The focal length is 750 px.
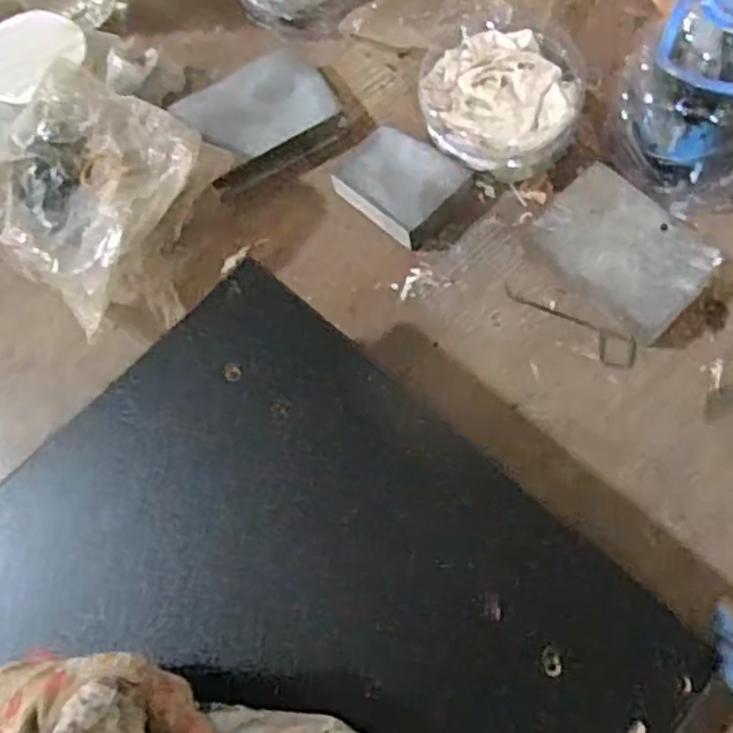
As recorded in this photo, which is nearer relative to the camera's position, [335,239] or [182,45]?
[335,239]

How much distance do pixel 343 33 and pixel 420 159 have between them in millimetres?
143

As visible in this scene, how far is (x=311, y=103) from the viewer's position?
0.494 m

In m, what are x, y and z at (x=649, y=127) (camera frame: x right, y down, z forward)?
(0.164, -0.139, 0.417)

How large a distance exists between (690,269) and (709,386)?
0.225ft

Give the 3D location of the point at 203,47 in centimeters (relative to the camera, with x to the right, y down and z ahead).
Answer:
(-11.7, -23.2, 54.7)

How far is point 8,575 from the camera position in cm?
34.9

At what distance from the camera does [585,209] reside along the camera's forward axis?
445 mm

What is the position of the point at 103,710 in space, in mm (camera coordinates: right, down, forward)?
(-75, 99, 233)

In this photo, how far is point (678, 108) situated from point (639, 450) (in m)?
0.191

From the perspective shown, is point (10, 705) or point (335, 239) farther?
point (335, 239)

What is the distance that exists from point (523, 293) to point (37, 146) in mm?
297

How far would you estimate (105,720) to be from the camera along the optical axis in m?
0.231

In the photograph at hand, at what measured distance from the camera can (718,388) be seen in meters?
0.418

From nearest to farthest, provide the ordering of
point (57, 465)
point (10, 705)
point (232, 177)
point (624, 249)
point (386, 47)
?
point (10, 705) → point (57, 465) → point (624, 249) → point (232, 177) → point (386, 47)

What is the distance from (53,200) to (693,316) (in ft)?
1.257

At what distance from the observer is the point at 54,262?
432mm

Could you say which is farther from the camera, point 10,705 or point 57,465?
point 57,465

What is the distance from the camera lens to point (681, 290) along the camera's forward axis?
16.40 inches

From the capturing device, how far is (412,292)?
0.464 meters

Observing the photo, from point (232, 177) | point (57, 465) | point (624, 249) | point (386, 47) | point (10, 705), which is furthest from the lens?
point (386, 47)

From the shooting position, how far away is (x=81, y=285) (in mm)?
422

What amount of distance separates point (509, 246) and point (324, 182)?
0.420ft
